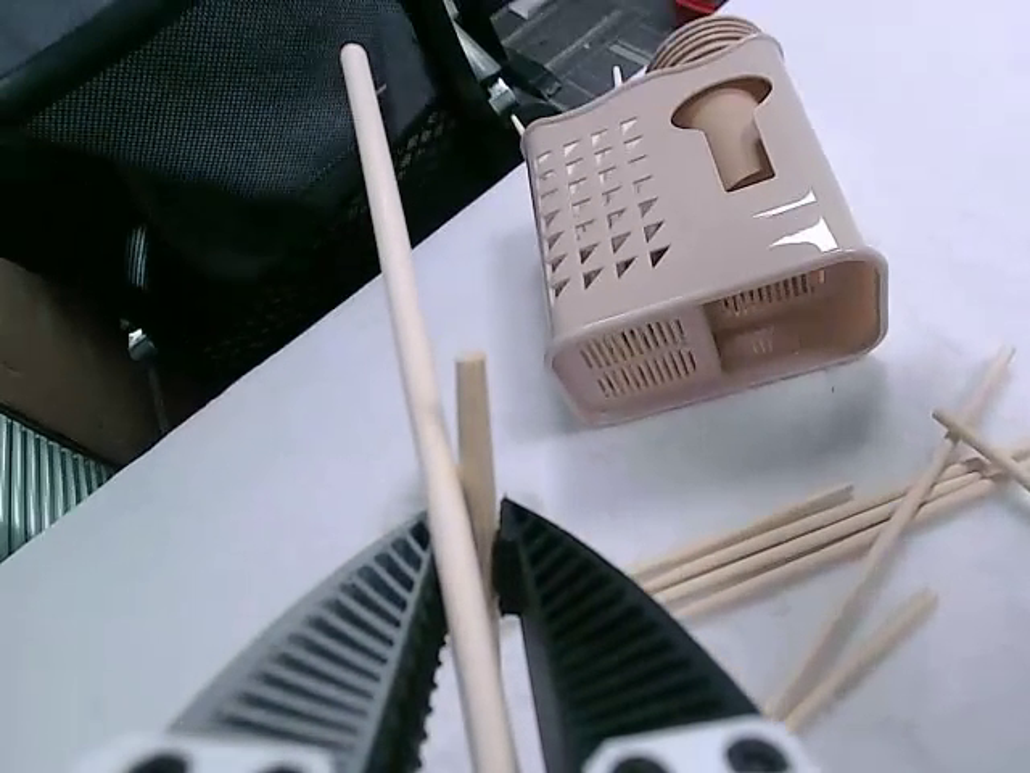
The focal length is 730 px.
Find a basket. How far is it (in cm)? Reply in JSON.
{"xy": [692, 274], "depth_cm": 28.8}
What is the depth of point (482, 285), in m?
0.41
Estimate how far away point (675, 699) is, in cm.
8.9
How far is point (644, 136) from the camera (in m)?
0.34
